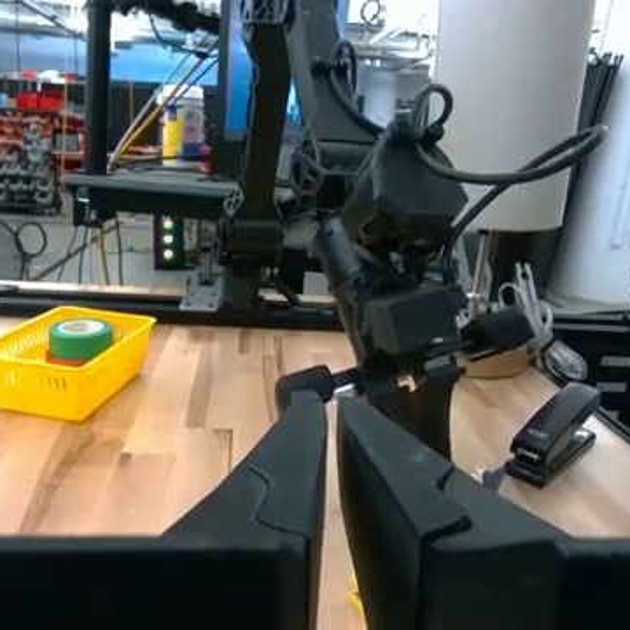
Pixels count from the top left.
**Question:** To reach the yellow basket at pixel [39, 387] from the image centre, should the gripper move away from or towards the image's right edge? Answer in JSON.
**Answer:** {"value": "away from"}

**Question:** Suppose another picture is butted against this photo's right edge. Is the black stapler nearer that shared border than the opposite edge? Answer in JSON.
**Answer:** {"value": "yes"}

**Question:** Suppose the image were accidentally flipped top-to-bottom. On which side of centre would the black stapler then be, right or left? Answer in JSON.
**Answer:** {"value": "right"}

